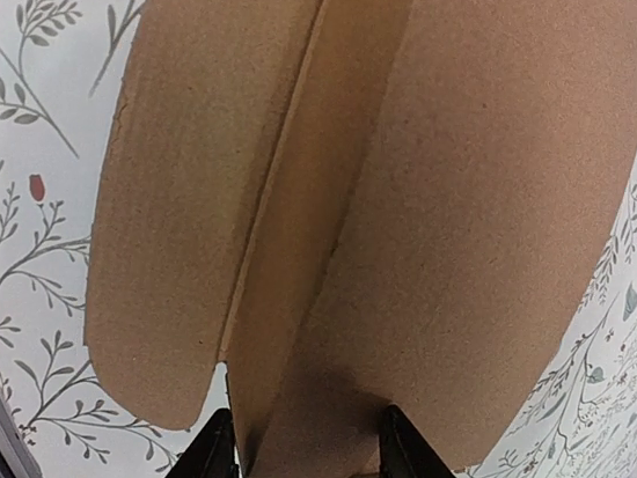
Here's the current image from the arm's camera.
### How far into the scene is the spot at pixel (x=492, y=178), counting from the camera? [inches]
3.0 inches

### What's the camera's distance to the spot at pixel (x=632, y=222)? [inches]
7.1 inches

### How far is the spot at pixel (x=603, y=195) from me, looking through this camera? [inches]
3.5 inches

### What's the depth to the spot at pixel (x=71, y=428)? [inches]
5.2 inches

### distance from the spot at pixel (x=632, y=222) to the spot at pixel (x=515, y=465)? [inches]
7.6 inches

### What's the depth to the spot at pixel (x=66, y=219)? [inches]
4.1 inches

### From the viewpoint of this shot, is the spot at pixel (x=515, y=465) under 4 inches away? Yes or no?
No

